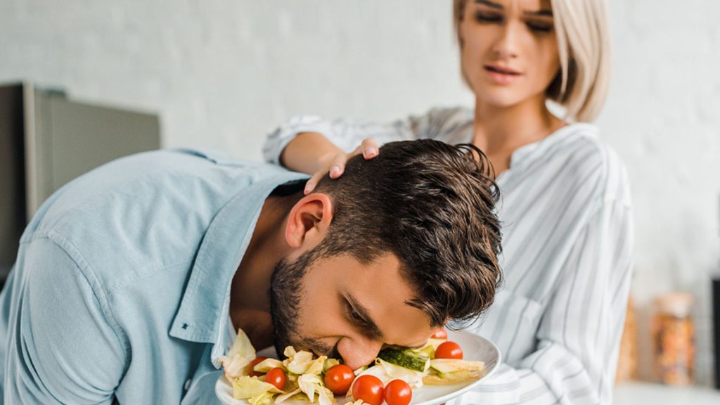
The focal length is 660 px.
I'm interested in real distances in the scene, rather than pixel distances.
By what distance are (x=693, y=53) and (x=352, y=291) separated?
2103 millimetres

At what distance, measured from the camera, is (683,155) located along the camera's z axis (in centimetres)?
249

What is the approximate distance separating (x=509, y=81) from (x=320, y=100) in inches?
64.5

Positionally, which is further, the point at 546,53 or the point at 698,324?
the point at 698,324

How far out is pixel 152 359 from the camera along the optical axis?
40.5 inches

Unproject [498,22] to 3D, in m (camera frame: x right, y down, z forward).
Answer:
(0.31, -0.41, 1.49)

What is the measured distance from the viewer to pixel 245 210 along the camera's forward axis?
41.9 inches

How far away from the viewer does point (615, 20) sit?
2.55 meters

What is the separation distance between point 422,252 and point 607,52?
878 millimetres

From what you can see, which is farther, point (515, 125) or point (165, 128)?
point (165, 128)

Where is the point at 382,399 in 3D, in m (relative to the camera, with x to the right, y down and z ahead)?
(0.03, 0.26, 0.88)

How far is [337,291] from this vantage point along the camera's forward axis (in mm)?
934

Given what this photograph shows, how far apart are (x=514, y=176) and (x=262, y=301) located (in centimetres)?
67

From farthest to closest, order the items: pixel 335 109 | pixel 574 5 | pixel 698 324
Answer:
pixel 335 109 → pixel 698 324 → pixel 574 5

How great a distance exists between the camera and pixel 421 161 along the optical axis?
95 cm

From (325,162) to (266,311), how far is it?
32 centimetres

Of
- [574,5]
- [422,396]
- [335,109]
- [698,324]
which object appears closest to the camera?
[422,396]

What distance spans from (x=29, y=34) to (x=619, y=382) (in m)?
3.42

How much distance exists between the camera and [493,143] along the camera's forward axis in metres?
1.61

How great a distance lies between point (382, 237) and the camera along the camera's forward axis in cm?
92

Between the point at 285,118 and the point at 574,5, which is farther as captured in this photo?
the point at 285,118

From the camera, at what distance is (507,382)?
3.64 feet

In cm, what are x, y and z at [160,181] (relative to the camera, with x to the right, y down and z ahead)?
(-33, -3, 109)
